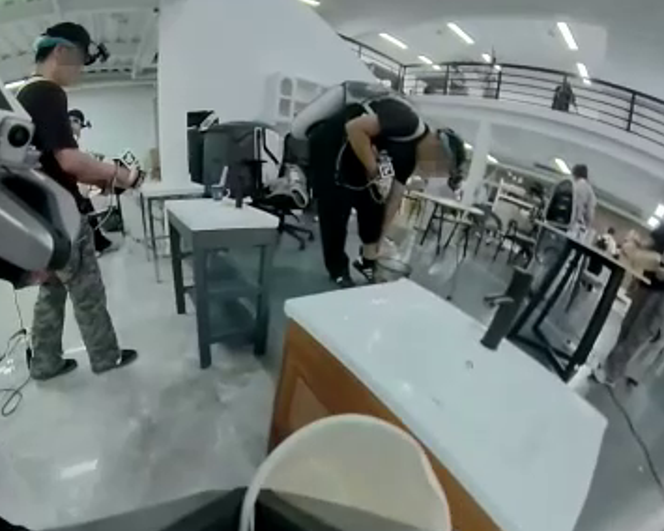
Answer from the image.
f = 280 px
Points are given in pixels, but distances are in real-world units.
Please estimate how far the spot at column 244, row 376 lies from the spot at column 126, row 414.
~62 centimeters
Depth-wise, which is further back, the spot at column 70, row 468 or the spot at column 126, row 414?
the spot at column 126, row 414
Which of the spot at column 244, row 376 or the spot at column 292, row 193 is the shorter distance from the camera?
the spot at column 244, row 376
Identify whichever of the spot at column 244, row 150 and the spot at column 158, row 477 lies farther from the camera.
the spot at column 244, row 150
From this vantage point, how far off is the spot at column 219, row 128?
~257 centimeters
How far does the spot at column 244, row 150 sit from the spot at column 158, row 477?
~268 centimeters
